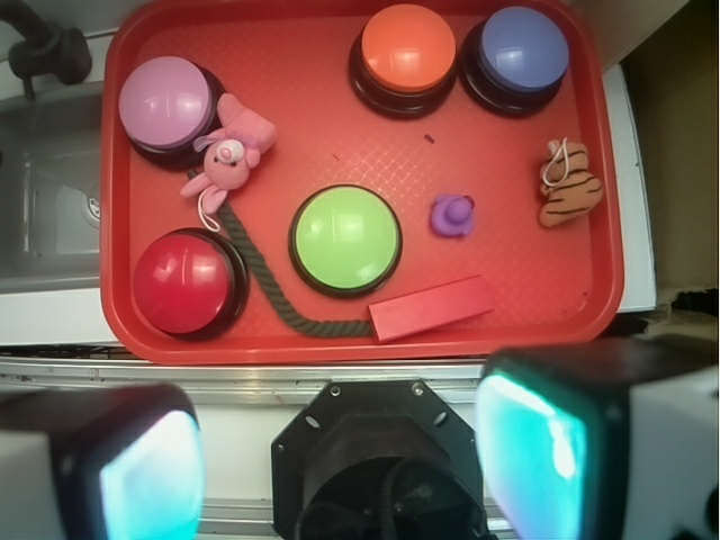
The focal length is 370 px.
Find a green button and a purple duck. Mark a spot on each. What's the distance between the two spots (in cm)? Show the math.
Green button: at (345, 241), depth: about 26.2 cm
Purple duck: at (452, 215), depth: about 27.1 cm
Difference in the image plane: about 8.1 cm
Depth difference = 27.1 - 26.2 = 0.9 cm
Distance = sqrt(difference in the image plane^2 + depth difference^2) = sqrt(8.1^2 + 0.9^2) = 8.1 cm
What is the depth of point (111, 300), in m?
0.282
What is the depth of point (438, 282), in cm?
29.1
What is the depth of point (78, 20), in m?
0.292
